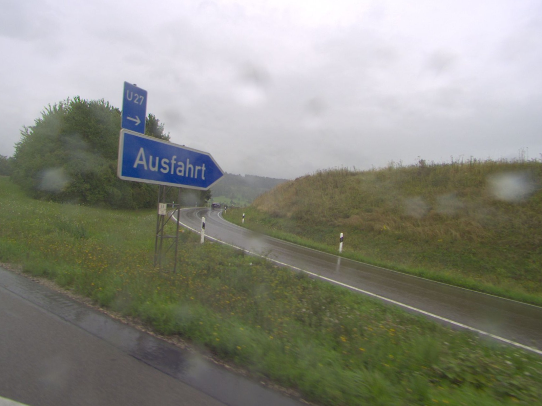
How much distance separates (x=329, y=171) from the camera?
128ft

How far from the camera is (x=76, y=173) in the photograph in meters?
6.20

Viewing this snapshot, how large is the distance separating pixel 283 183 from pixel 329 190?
18.1 metres

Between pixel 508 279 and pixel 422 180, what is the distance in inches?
582

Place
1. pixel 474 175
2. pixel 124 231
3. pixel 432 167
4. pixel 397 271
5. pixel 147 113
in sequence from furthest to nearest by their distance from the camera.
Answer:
1. pixel 432 167
2. pixel 474 175
3. pixel 124 231
4. pixel 397 271
5. pixel 147 113

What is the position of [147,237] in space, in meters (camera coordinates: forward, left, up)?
(15.28, 5.74, -1.56)

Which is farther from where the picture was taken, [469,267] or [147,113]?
[469,267]

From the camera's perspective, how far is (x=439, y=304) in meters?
7.59

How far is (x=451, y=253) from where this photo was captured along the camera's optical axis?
16276 millimetres

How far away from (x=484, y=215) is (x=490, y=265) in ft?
12.8

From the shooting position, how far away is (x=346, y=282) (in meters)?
8.55

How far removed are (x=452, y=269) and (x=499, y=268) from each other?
1.75m

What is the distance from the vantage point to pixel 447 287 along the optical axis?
1231cm

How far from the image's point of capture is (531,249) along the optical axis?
1460cm

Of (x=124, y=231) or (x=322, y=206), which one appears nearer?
(x=124, y=231)

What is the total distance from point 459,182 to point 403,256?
8241 millimetres

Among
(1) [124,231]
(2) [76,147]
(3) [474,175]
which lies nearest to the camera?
(2) [76,147]

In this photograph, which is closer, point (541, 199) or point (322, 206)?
point (541, 199)

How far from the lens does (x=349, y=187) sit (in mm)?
30708

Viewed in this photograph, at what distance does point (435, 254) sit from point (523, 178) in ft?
25.4

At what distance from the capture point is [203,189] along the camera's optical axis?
8.60 meters

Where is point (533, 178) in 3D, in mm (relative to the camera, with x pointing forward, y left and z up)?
(18953, -14446, 1286)

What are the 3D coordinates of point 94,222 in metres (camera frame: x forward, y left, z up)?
(6.39, 3.44, -0.36)
